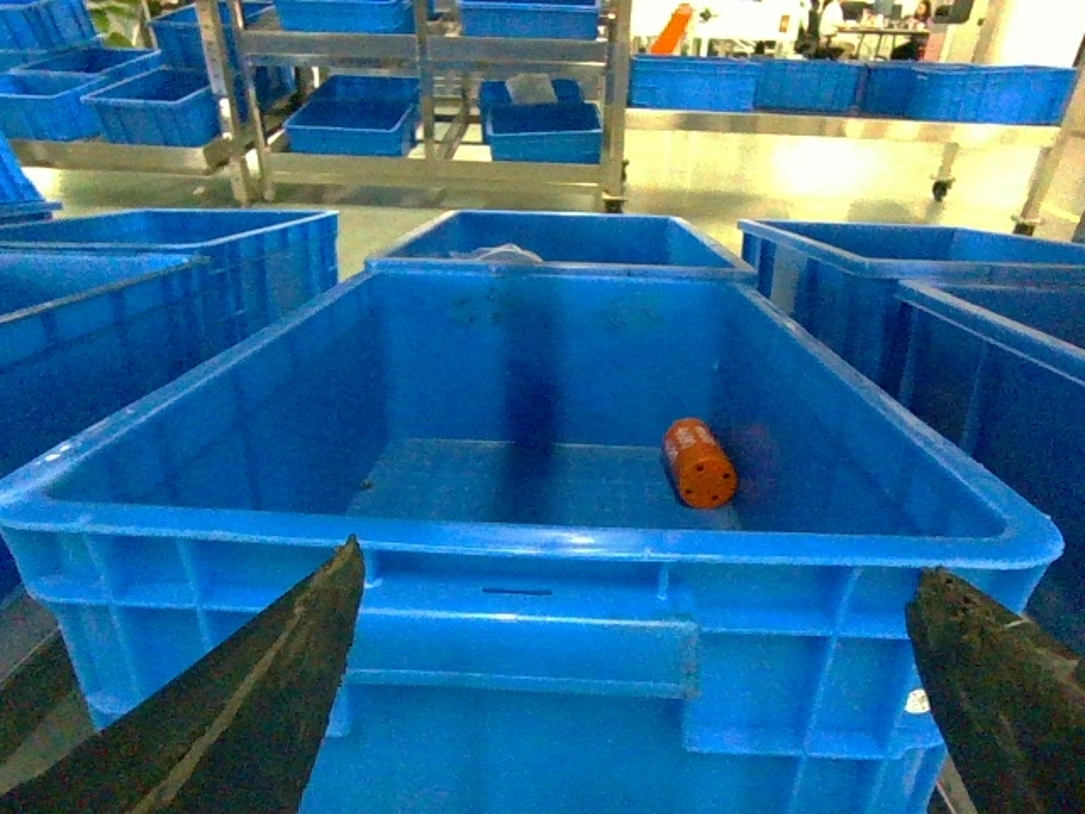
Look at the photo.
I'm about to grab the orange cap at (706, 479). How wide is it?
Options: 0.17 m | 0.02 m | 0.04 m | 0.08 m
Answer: 0.04 m
